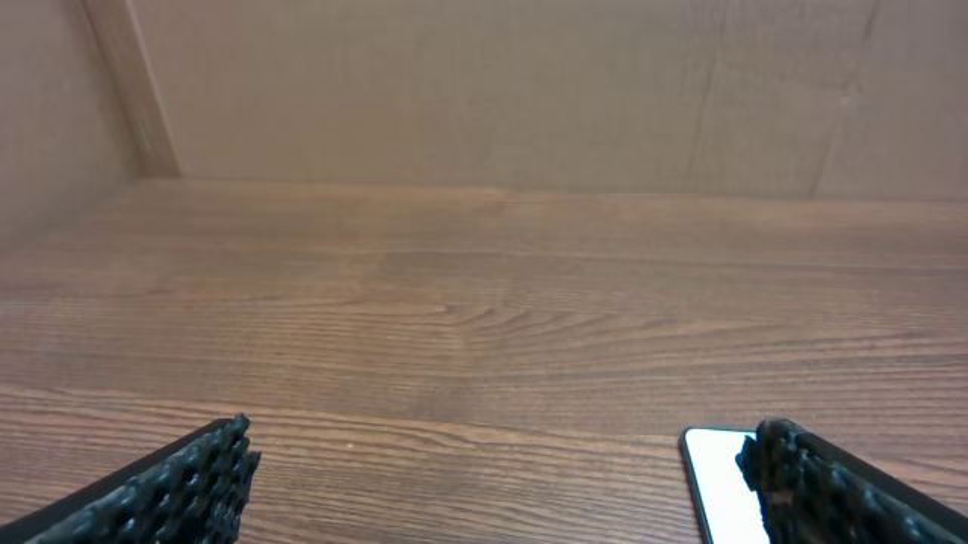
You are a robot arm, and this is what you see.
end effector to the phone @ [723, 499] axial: 11 cm.
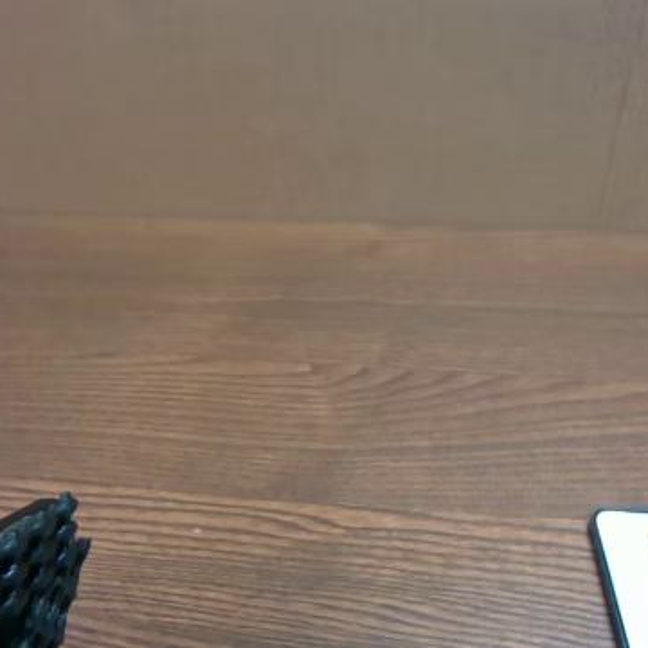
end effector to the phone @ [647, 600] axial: 11 cm.
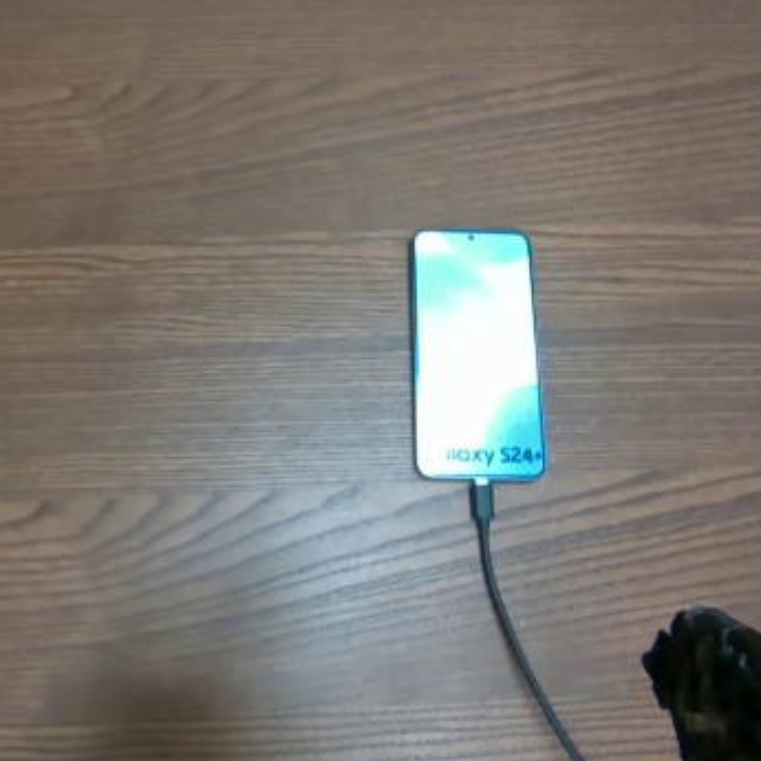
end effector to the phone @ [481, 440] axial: 29 cm.
